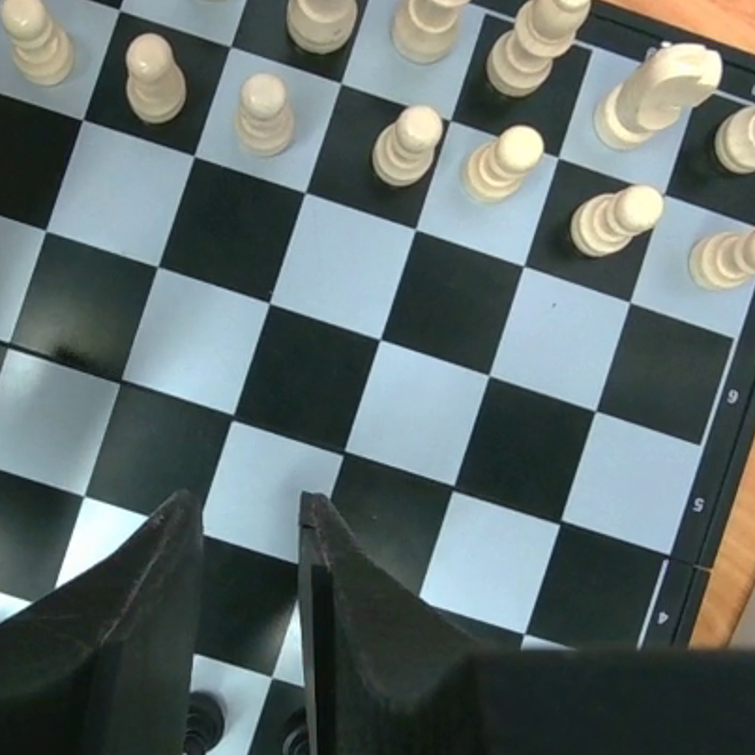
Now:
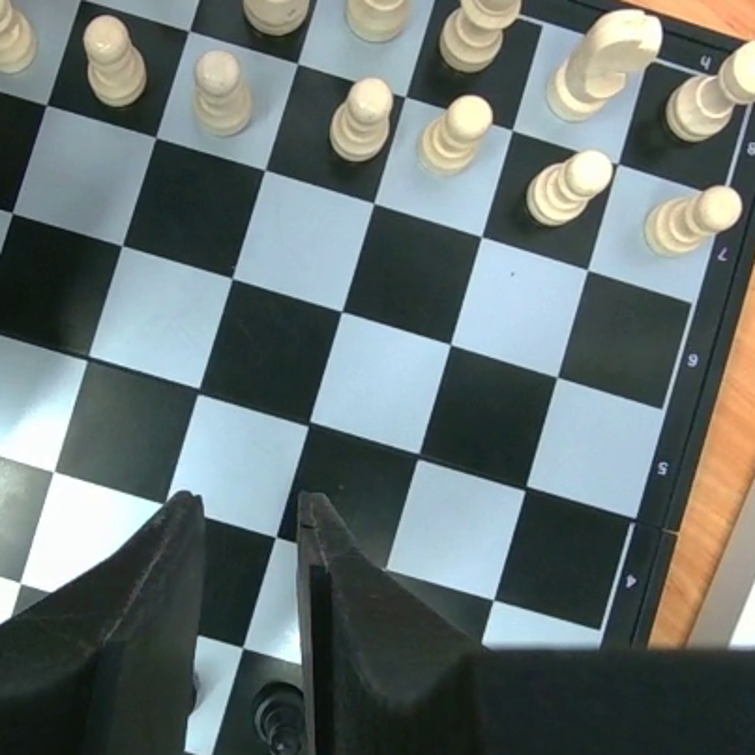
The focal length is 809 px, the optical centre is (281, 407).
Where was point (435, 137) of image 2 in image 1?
[482, 165]
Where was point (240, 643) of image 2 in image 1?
[269, 672]
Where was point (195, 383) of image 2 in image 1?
[230, 409]
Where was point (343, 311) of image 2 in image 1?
[381, 339]
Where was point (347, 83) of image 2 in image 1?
[392, 105]
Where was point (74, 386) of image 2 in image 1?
[106, 410]
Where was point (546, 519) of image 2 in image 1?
[579, 554]
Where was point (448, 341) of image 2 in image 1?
[487, 372]
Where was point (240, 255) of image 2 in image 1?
[278, 279]
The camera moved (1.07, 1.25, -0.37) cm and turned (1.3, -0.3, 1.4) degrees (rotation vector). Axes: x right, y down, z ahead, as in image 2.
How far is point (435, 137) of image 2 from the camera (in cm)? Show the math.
Same point in image 1: (482, 165)
Lens distortion: small
With the camera's turn undone = (482, 165) rotated by (-1.3, 0.3, -1.4) degrees = (479, 180)
Parallax in x = 479 - 435 = 44 px
Pixels from centre = 479 - 281 = 198 px
Depth = (focal length * move right - pixels from centre * move ahead) / parallax = (809 * 1.07 - 198 * (-0.37)) / 44 = (865.63 - (-73.26)) / 44 = 938.89 / 44 = 21.3 cm
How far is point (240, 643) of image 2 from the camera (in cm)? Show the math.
Same point in image 1: (269, 672)
Lens distortion: small
With the camera's turn undone = (269, 672) rotated by (-1.3, 0.3, -1.4) degrees = (280, 693)
Parallax in y = 693 - 643 = 50 px
Pixels from centre = 693 - 407 = 286 px
Depth = (focal length * move down - pixels from centre * move ahead) / parallax = (809 * 1.25 - 286 * (-0.37)) / 50 = (1011.25 - (-105.82)) / 50 = 1117.07 / 50 = 22.3 cm
